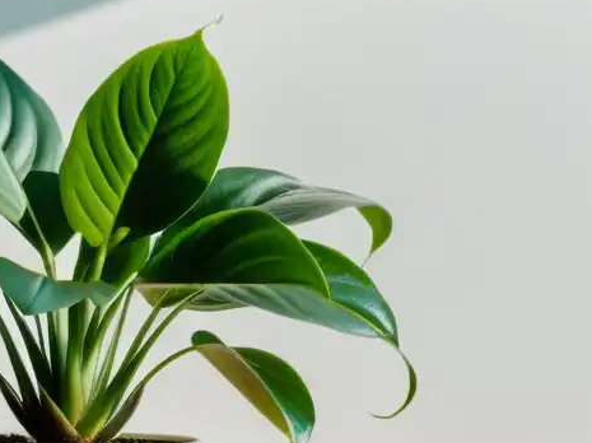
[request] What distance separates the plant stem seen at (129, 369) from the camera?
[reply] Roughly 113.5 centimeters from the viewpoint.
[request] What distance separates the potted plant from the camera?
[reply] The depth is 115.5 centimeters.
